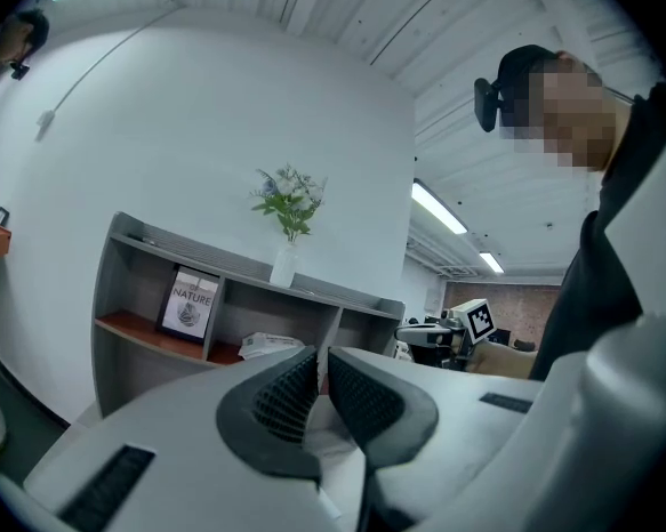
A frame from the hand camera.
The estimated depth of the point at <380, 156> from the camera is 29.5 in.
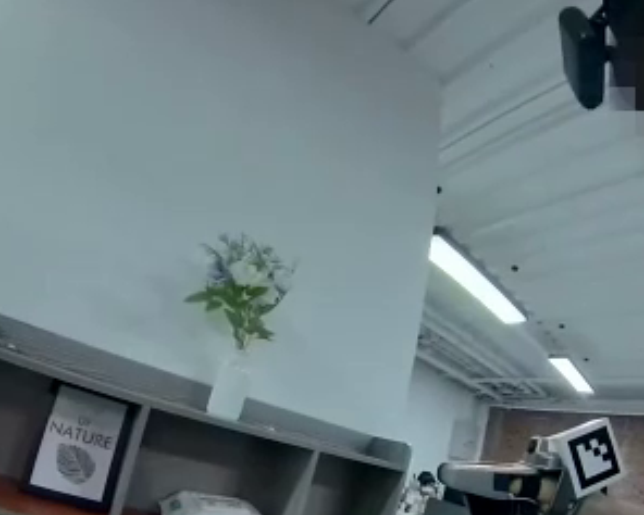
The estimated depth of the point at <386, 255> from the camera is 38.1 in.
